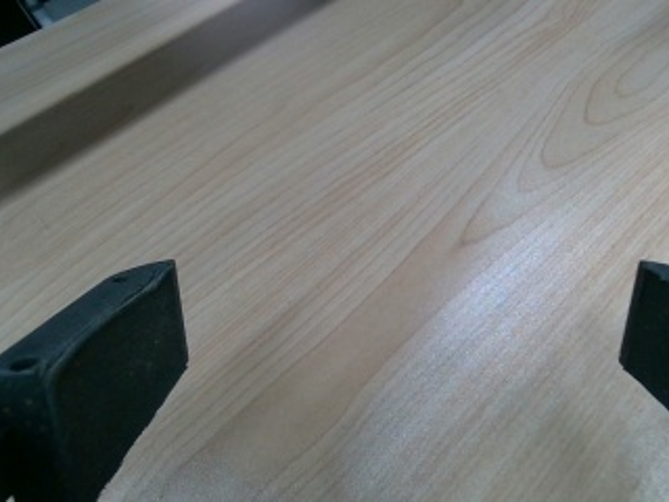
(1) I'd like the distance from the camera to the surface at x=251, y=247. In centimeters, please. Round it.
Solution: 26 cm.
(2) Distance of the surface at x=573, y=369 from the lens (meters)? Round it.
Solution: 0.18 m.
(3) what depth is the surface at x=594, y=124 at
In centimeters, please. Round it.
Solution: 26 cm.
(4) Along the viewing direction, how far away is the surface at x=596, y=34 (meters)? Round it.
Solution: 0.32 m.
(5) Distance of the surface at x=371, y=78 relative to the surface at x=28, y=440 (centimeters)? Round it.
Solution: 34 cm.
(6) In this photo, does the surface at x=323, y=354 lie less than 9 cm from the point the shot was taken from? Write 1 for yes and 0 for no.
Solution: 0
